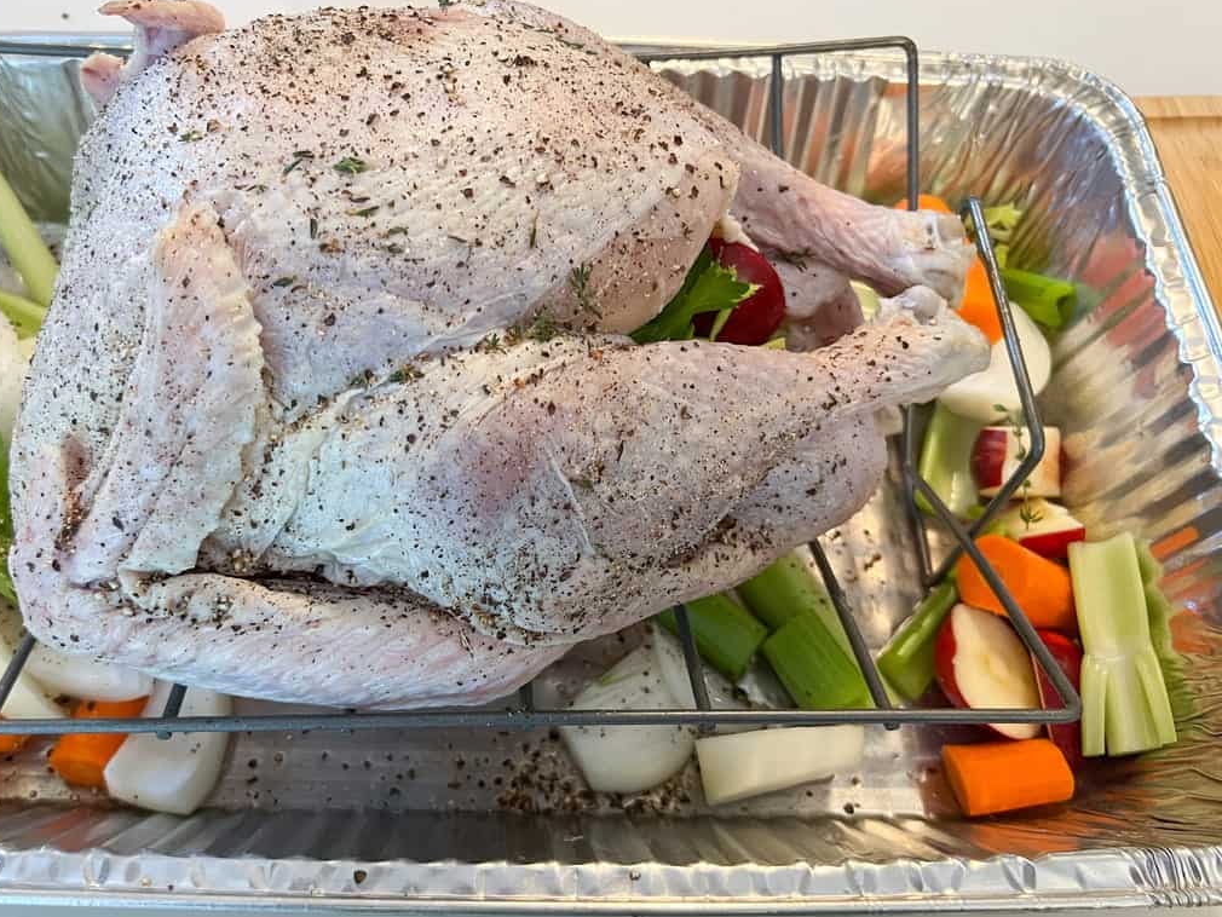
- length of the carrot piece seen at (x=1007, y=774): 51 millimetres
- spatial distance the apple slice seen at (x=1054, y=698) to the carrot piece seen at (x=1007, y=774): 39 millimetres
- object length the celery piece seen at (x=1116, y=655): 86 millimetres
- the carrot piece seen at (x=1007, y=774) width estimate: 27 millimetres
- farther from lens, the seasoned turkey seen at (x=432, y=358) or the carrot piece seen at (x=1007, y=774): the carrot piece
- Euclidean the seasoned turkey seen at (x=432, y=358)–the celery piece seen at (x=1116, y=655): 309 millimetres
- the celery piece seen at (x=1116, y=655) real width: 28 millimetres
